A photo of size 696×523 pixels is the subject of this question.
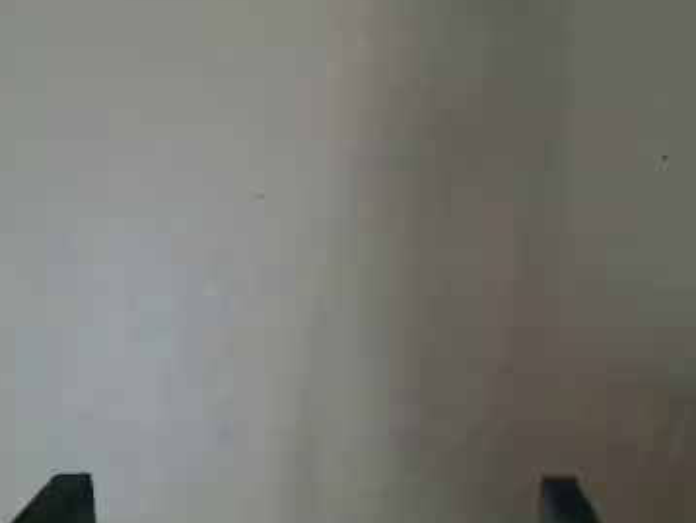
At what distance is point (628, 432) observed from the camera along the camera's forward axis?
59.2 cm

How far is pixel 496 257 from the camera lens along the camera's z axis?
565 millimetres

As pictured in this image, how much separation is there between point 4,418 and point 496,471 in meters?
0.376

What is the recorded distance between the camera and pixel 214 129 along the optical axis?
541 millimetres

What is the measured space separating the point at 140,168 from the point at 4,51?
123 millimetres

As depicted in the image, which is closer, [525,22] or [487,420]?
[525,22]

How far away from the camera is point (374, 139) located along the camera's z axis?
0.547 metres

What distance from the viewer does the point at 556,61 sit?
54.4cm

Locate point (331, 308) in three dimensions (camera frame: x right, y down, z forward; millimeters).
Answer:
(-12, 34, 565)

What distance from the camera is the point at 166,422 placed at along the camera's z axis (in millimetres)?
573

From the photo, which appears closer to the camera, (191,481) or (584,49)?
(584,49)

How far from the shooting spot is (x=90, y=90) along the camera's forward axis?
53.3 centimetres

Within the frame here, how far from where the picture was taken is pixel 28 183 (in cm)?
54.1

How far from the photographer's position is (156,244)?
55.2 cm

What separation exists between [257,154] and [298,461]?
0.235 metres

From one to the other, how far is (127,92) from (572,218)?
0.338m

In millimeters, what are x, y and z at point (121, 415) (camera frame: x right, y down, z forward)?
(-170, 115, 571)

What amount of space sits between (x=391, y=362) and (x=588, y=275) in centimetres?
16.3

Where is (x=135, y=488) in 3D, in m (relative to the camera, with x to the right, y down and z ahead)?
(-0.162, 0.173, 0.581)

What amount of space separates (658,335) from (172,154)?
392mm
